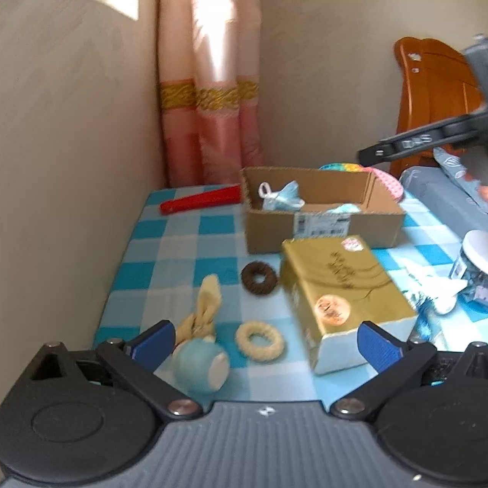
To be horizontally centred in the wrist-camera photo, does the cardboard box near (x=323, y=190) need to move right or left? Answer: left
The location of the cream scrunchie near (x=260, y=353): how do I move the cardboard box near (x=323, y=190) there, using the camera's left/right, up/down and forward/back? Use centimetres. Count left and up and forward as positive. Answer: [10.4, -20.2, -22.5]
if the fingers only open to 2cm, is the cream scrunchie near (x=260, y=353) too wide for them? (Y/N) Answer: Y.
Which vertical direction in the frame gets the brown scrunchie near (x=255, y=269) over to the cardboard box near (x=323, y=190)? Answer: up
